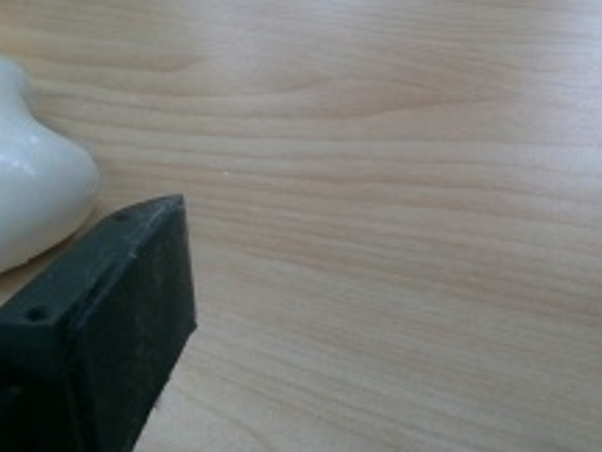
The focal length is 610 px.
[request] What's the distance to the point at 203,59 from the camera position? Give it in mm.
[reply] 235 millimeters from the camera.
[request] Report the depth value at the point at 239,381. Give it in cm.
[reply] About 13.8 centimeters.
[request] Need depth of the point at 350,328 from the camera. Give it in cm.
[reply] I'd say 14.2 centimeters.
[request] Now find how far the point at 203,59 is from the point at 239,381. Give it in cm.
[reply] About 14.0 centimeters.
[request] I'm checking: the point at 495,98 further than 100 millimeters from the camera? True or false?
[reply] True
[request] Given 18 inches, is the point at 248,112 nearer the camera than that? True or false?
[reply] True
